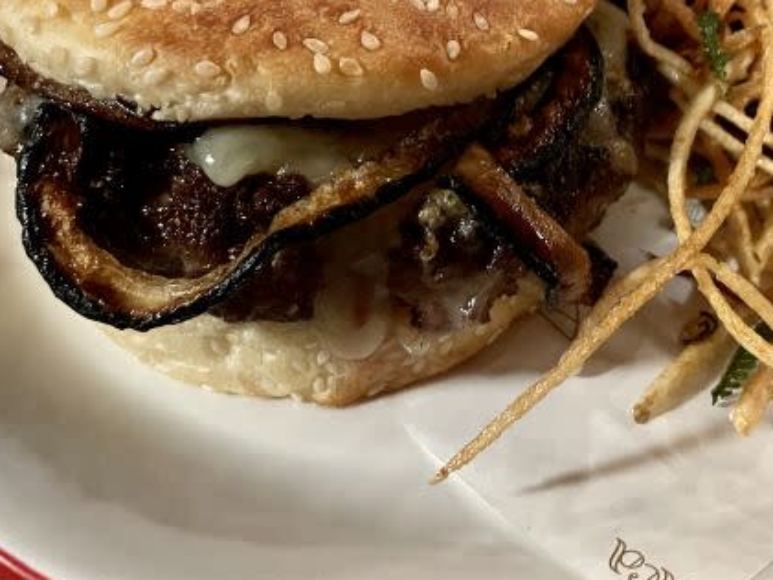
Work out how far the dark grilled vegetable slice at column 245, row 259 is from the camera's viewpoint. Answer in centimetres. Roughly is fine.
Around 26 cm

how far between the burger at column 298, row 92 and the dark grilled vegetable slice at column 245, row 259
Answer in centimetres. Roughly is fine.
Around 3 cm

